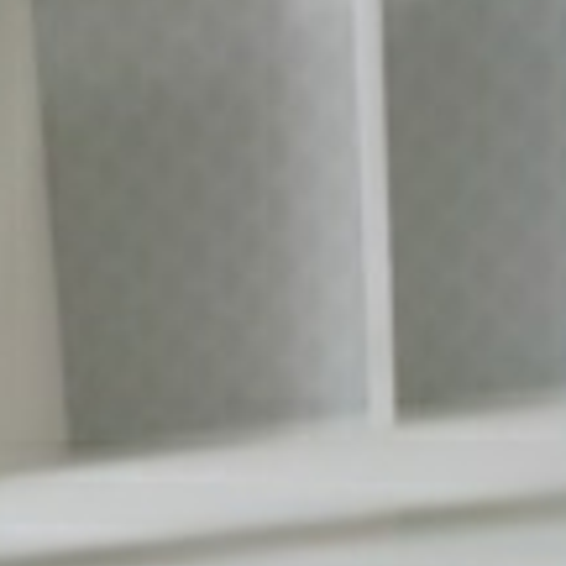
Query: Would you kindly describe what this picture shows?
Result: It is a blurry close-up of grey panels with a faint pattern, bordered by pale strips and a pale ledge along the bottom.
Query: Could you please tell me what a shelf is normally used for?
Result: Holding or storing things
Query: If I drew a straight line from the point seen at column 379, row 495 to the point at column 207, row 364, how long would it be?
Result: 6.1 cm.
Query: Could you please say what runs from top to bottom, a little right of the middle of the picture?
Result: A narrow white upright strip
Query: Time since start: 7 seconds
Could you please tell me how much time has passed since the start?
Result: 7 seconds
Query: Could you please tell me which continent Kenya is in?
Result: Kenya is in Africa.
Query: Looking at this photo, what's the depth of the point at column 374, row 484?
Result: 11.5 cm.
